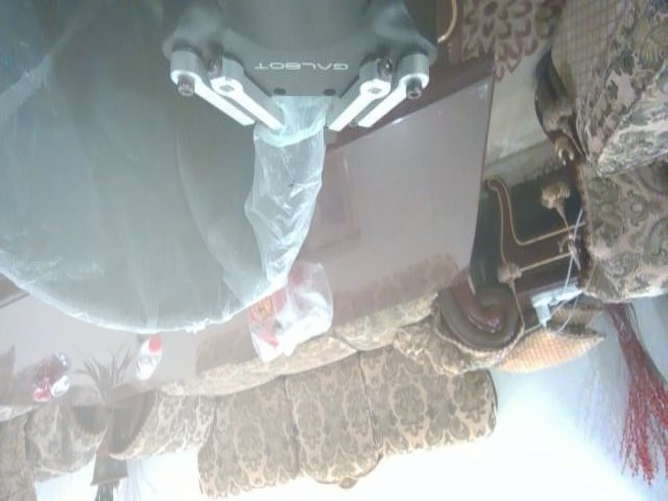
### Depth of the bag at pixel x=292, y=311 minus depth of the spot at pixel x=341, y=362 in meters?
About -1.56 m.

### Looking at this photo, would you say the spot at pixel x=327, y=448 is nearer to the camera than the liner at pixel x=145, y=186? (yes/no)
No.

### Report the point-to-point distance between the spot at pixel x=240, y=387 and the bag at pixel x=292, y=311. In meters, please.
About 1.76 m.

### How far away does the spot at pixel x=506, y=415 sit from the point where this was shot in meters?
About 2.28 m.

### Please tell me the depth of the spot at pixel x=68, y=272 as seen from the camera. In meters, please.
About 0.25 m.

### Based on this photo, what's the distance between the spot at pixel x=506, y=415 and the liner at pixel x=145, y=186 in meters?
About 2.57 m.

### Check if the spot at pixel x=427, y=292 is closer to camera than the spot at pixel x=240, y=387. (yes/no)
Yes.

